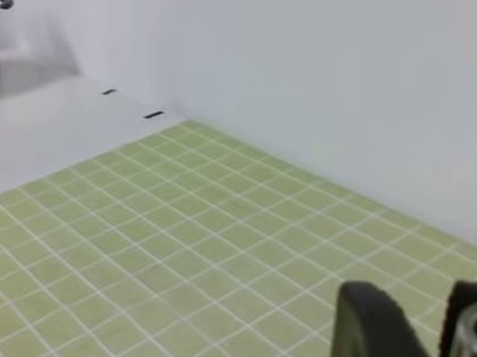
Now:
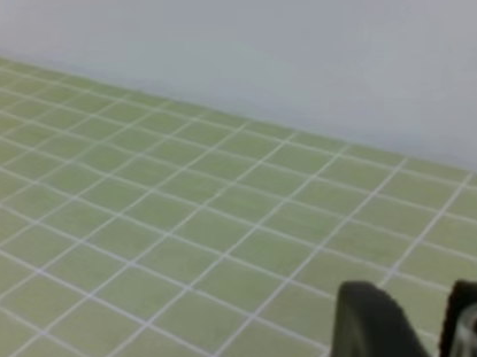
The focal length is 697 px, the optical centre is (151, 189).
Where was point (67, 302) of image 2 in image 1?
[267, 354]
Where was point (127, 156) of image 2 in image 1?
[315, 241]
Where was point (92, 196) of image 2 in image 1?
[287, 272]
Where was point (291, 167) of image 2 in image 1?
[449, 274]
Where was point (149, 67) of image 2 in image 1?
[340, 164]
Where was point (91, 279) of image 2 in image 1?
[285, 340]
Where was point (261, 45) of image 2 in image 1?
[438, 169]
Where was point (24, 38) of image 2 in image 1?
[237, 119]
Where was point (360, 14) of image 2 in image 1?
out of view
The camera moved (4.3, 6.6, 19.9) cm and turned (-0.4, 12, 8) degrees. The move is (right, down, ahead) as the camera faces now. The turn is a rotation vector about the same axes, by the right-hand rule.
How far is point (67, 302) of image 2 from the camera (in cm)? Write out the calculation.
Match in image 1: (267, 354)
Lens distortion: small
With the camera's turn undone = (267, 354) rotated by (0.4, -12, -8) degrees = (141, 339)
Parallax in x = 141 − 67 = 74 px
Pixels from centre = 141 − 151 = -10 px
Depth = (focal length × move right − pixels from centre × move ahead) ÷ parallax = (697 × 4.3 − (-10) × 19.9) ÷ 74 = (2997.1 − (-199)) ÷ 74 = 3196.1 ÷ 74 = 43.2 cm
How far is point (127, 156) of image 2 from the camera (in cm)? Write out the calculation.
Match in image 1: (315, 241)
Lens distortion: small
With the camera's turn undone = (315, 241) rotated by (0.4, -12, -8) degrees = (172, 222)
Parallax in y = 222 − 156 = 66 px
Pixels from centre = 222 − 189 = 33 px
Depth = (focal length × move down − pixels from centre × move ahead) ÷ parallax = (697 × 6.6 − 33 × 19.9) ÷ 66 = (4600.2 − 656.7) ÷ 66 = 3943.5 ÷ 66 = 59.8 cm
